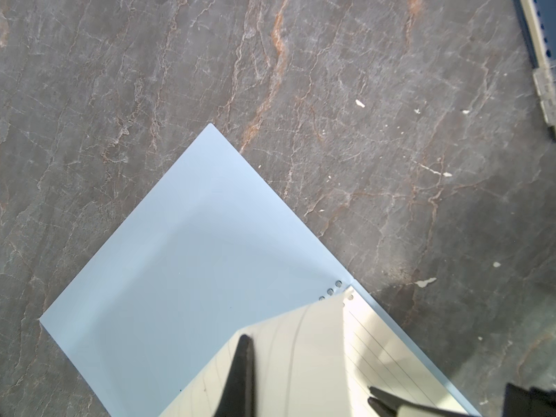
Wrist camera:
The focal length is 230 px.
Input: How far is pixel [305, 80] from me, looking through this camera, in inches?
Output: 8.2 inches
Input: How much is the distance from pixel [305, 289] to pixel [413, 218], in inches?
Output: 4.2 inches
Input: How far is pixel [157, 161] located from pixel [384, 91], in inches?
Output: 8.3 inches
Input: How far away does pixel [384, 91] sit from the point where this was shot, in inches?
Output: 8.2 inches
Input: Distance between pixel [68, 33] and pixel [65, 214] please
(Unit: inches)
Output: 6.6 inches
